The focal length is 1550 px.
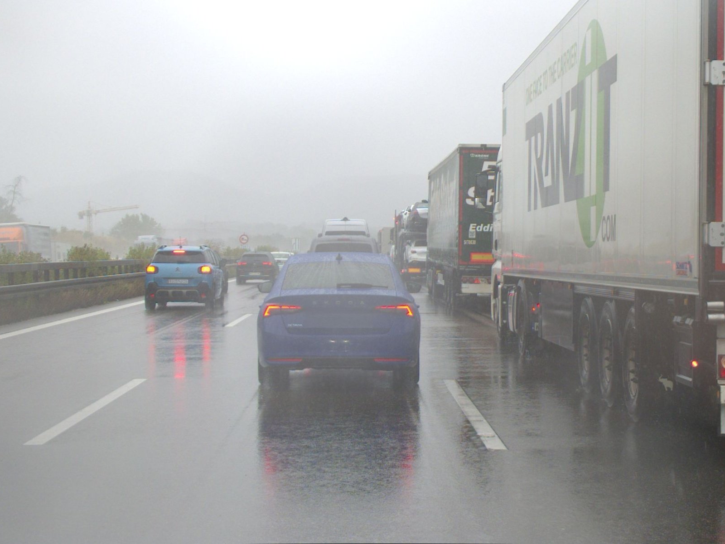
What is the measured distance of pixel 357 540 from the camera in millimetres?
15596

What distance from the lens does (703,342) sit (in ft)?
33.0

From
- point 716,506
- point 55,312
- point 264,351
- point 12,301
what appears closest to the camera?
point 716,506

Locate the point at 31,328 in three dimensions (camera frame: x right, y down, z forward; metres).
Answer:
(-6.06, 1.03, 28.43)

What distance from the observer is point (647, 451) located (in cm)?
1006

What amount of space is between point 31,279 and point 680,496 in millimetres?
27131

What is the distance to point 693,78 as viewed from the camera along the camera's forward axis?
33.1 feet

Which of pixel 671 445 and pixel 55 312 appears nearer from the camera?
pixel 671 445

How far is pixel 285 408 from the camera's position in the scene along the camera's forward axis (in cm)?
1572

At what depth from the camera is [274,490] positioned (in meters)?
15.6

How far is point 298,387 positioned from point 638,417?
635cm

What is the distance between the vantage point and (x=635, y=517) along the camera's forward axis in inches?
396

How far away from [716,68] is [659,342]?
5.89ft

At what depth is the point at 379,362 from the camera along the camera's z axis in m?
15.7

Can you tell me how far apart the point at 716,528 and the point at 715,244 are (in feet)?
5.92

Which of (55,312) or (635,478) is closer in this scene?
(635,478)

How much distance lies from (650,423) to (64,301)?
95.9ft

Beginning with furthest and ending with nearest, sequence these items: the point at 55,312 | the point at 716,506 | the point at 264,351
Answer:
the point at 55,312, the point at 264,351, the point at 716,506

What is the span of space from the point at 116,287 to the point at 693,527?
35039 millimetres

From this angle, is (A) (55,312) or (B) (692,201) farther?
(A) (55,312)

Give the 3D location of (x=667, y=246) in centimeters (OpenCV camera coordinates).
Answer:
(235, -19, 1195)

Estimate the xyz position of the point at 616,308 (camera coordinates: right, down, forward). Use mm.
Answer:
(1656, 235, 10137)

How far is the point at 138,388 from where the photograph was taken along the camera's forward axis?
1662 cm
